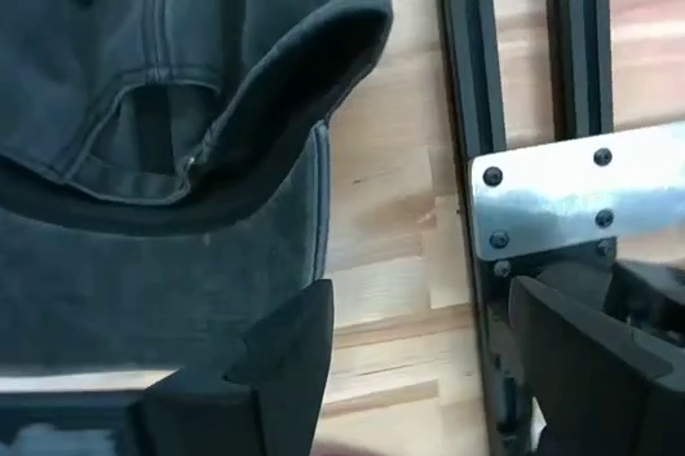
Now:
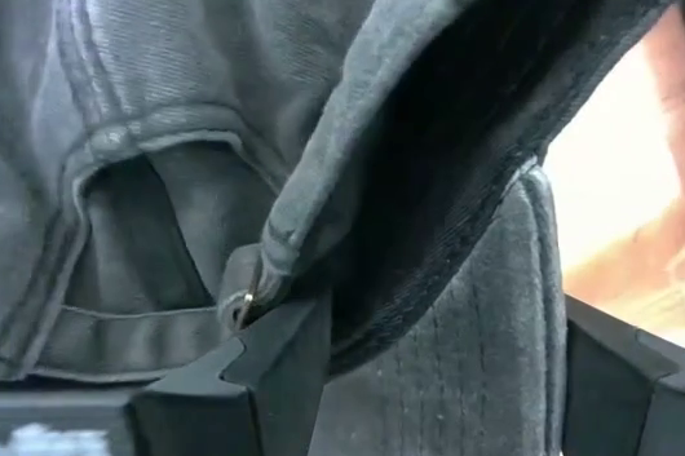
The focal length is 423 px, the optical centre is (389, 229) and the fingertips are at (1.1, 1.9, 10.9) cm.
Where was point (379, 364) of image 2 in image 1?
[250, 221]
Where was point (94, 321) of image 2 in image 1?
[103, 167]
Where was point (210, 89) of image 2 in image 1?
[216, 62]
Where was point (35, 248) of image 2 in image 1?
[80, 116]
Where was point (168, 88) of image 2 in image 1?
[194, 54]
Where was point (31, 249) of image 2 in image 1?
[78, 117]
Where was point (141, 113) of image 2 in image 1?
[179, 65]
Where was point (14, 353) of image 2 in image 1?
[61, 170]
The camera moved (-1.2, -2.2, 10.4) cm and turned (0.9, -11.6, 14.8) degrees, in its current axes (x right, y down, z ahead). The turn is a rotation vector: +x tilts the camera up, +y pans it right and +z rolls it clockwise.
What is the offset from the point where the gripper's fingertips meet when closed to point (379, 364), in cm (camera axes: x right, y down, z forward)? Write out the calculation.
In image 1: (250, 221)
Lens distortion: small
Corrected for the turn = (250, 221) rotated by (-0.9, 11.6, -14.8) degrees = (342, 251)
Shift in y = 251 - 364 = -113 px
Pixels from centre = 251 - 229 = 22 px
Depth = (focal length · move down - pixels from centre · move ahead) / shift = (423 · (-2.2) - 22 · 10.4) / (-113) = (-930.6 - 228.8) / (-113) = -1159.4 / (-113) = 10.3 cm
Right of the camera = (x - centre x) · depth / focal length = (379 - 389) · 10.3 / 423 = -0.2 cm
Down from the camera = (y - centre y) · depth / focal length = (364 - 229) · 10.3 / 423 = 3.3 cm
Offset = (right, down, depth) - fingertips = (-0.2, 3.3, 10.3) - (1.1, 1.9, 10.9) = (-1.3, 1.4, -0.6) cm
Is that point where the fingertips would close? maybe
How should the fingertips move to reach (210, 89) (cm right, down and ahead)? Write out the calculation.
In image 1: (216, 62)
Lens distortion: small
Corrected for the turn = (216, 62) rotated by (-0.9, 11.6, -14.8) degrees = (277, 116)
Shift in x = 277 - 210 = 67 px
Pixels from centre = 277 - 389 = -112 px
Depth = (focal length · move right - pixels from centre · move ahead) / shift = (423 · (-1.2) - (-112) · 10.4) / 67 = (-507.6 - (-1164.8)) / 67 = 657.2 / 67 = 9.8 cm
Right of the camera = (x - centre x) · depth / focal length = (210 - 389) · 9.8 / 423 = -4.1 cm
Down from the camera = (y - centre y) · depth / focal length = (89 - 229) · 9.8 / 423 = -3.2 cm
Offset = (right, down, depth) - fingertips = (-4.1, -3.2, 9.8) - (1.1, 1.9, 10.9) = (-5.2, -5.1, -1.1) cm
Is that point where the fingertips would close? no
